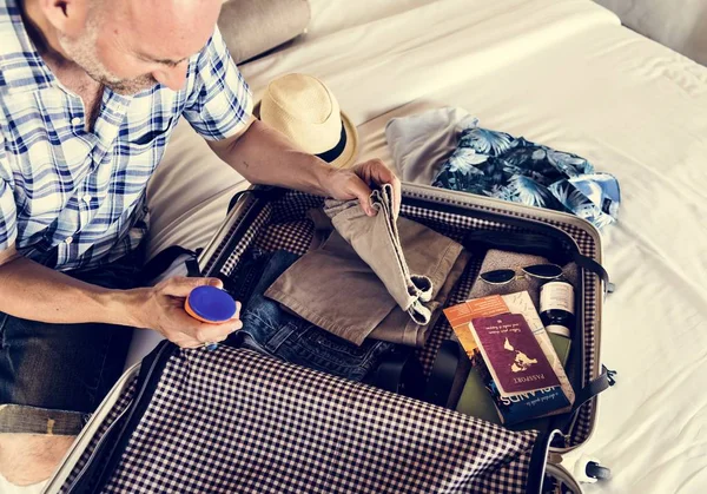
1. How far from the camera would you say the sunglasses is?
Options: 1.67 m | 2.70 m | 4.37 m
1.67 m
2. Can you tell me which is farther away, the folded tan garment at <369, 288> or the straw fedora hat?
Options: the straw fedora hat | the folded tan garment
the straw fedora hat
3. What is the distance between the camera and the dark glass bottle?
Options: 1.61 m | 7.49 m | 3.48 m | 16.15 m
1.61 m
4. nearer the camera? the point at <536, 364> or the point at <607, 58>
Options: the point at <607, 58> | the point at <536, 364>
the point at <536, 364>
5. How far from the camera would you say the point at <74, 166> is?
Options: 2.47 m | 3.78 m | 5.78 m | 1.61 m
1.61 m
